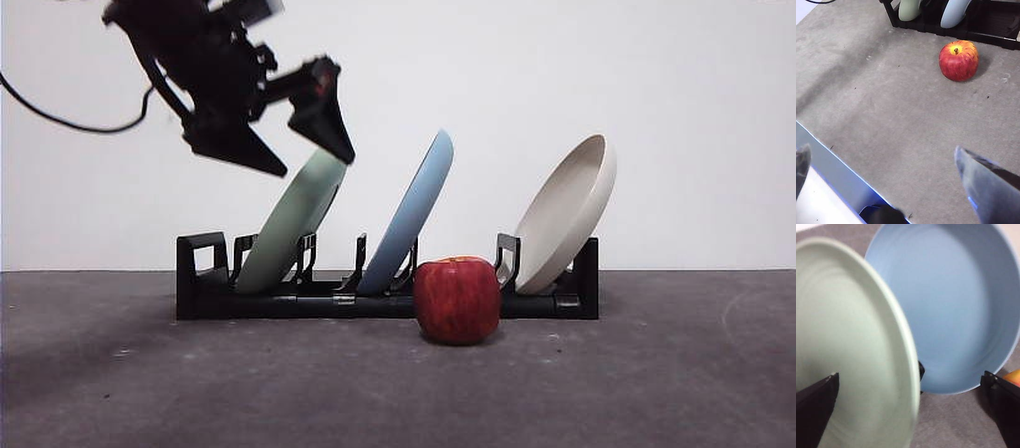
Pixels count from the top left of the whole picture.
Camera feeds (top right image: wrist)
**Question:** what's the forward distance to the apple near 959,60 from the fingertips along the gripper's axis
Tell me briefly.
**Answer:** 269 millimetres ahead.

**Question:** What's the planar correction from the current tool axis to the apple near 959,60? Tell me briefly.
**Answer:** 134 millimetres to the right and 21 millimetres up.

